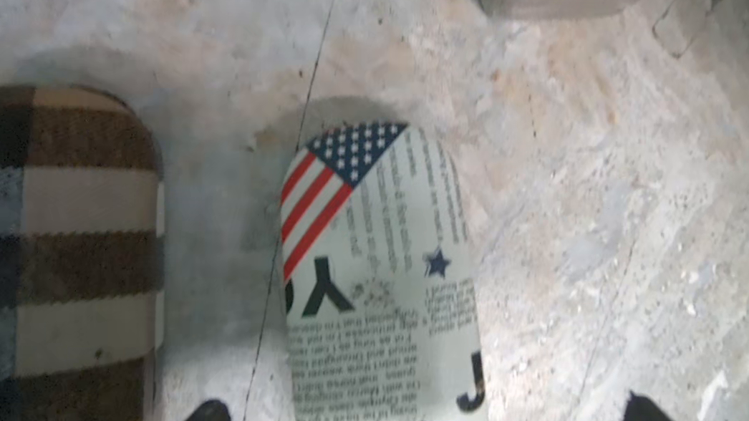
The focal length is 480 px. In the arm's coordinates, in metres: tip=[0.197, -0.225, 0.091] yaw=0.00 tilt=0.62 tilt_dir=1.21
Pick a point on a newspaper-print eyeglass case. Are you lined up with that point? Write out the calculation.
Newspaper-print eyeglass case: at (379, 298)
Going straight down, the gripper lands at: (382, 339)
Gap right in the image ~ -0.002 m
Gap up in the image ~ 0.011 m
Image right, in the arm's axes = (cos(yaw), sin(yaw)) = (cos(0.00), sin(0.00)) = (1.000, 0.000)
Image up, in the arm's axes = (-sin(yaw), cos(yaw)) = (0.000, 1.000)
Move = gap right * image right + gap up * image up = -0.002 * (1.000, 0.000) + 0.011 * (0.000, 1.000) = (-0.002, 0.011) m
Goal = tip + move = (0.197, -0.225) + (-0.002, 0.011) = (0.195, -0.214) m
Distance to move = sqrt((-0.002)**2 + 0.011**2) = 0.011 m
Lined up (within 0.02 m)? 0.011 < 0.02, so yes
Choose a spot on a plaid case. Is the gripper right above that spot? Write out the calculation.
Plaid case: at (22, 298)
Going straight down, the gripper lands at: (382, 339)
Gap right in the image ~ -0.094 m
Gap up in the image ~ 0.016 m
Image right, in the arm's axes = (cos(yaw), sin(yaw)) = (cos(0.00), sin(0.00)) = (1.000, 0.000)
Image up, in the arm's axes = (-sin(yaw), cos(yaw)) = (0.000, 1.000)
Move = gap right * image right + gap up * image up = -0.094 * (1.000, 0.000) + 0.016 * (0.000, 1.000) = (-0.094, 0.016) m
Goal = tip + move = (0.197, -0.225) + (-0.094, 0.016) = (0.103, -0.209) m
Distance to move = sqrt((-0.094)**2 + 0.016**2) = 0.095 m
Lined up (within 0.02 m)? 0.095 >= 0.02, so no
